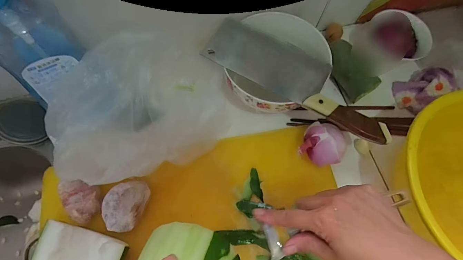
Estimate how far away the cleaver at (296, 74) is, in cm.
40.2
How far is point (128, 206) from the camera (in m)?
0.342
